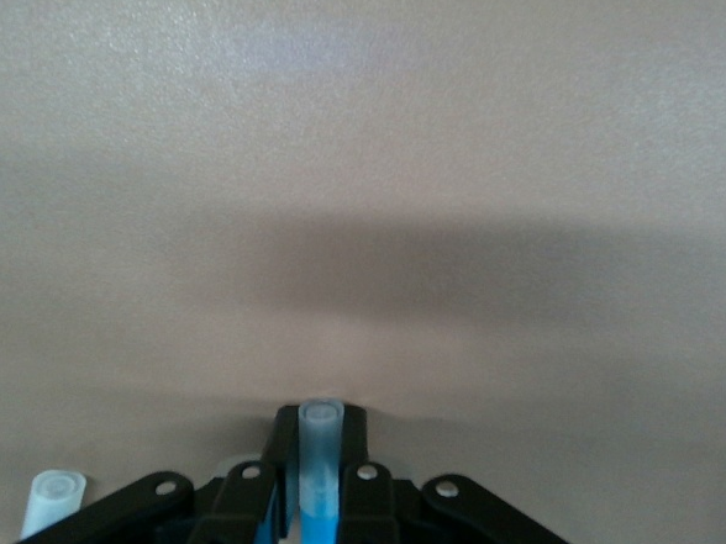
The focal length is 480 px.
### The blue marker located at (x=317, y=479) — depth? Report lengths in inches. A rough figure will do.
6 inches.

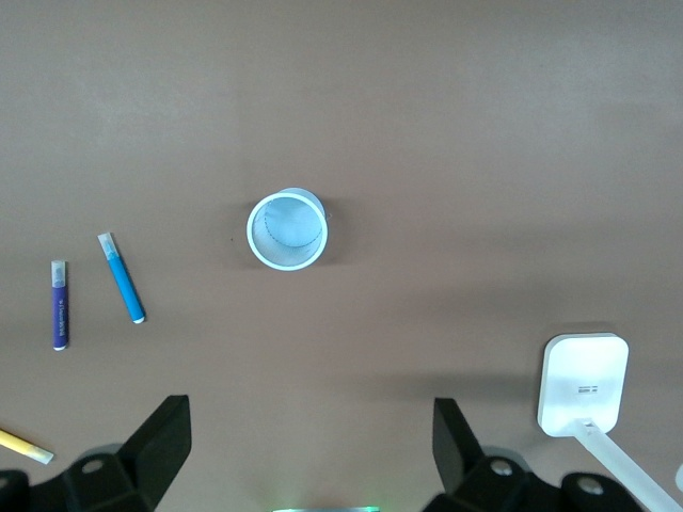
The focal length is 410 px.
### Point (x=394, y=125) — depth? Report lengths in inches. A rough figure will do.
21 inches.

